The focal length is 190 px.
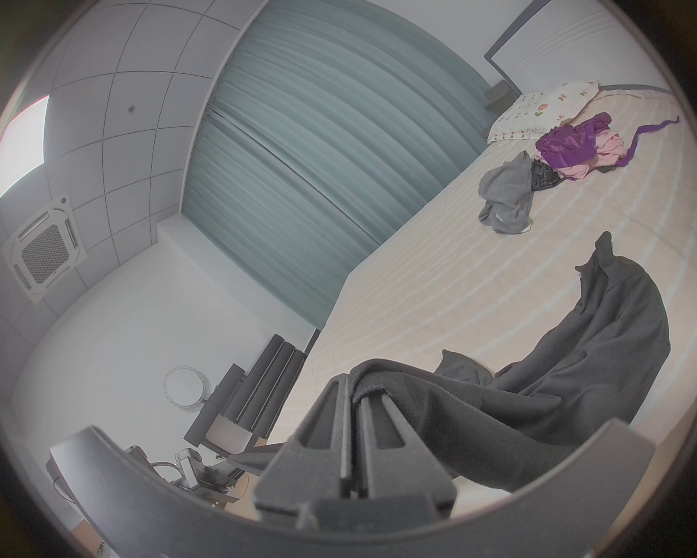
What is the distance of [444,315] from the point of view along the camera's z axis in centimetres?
42.1

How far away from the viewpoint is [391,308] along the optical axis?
2.173ft

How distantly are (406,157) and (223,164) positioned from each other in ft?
6.36

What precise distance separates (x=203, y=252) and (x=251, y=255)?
754 mm

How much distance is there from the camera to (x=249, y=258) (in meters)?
2.36

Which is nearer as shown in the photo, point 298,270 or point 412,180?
point 412,180

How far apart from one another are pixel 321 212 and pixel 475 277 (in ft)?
5.26

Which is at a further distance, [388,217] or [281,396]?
[281,396]

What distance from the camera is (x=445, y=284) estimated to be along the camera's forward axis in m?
0.49

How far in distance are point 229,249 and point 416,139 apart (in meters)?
2.57

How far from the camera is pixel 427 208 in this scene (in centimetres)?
113.3

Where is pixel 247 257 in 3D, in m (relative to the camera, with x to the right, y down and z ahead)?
(-1.358, -0.299, 2.357)

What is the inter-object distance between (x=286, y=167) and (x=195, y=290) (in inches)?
82.64

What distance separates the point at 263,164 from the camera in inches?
63.19

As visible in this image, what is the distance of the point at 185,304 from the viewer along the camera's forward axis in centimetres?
204.0

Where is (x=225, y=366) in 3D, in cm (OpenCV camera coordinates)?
(-154.7, 110.1, 200.6)

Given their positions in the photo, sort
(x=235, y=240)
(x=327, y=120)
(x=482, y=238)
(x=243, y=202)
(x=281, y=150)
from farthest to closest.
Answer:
1. (x=235, y=240)
2. (x=243, y=202)
3. (x=281, y=150)
4. (x=327, y=120)
5. (x=482, y=238)

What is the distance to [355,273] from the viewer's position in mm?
1562

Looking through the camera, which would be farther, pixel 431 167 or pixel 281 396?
pixel 281 396

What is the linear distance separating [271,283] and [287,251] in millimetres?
647

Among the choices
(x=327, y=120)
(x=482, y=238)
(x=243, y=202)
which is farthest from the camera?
(x=243, y=202)

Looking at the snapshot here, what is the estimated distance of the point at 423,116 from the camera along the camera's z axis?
3.605ft

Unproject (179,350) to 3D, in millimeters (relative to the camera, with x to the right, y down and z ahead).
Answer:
(-2053, 869, 1735)
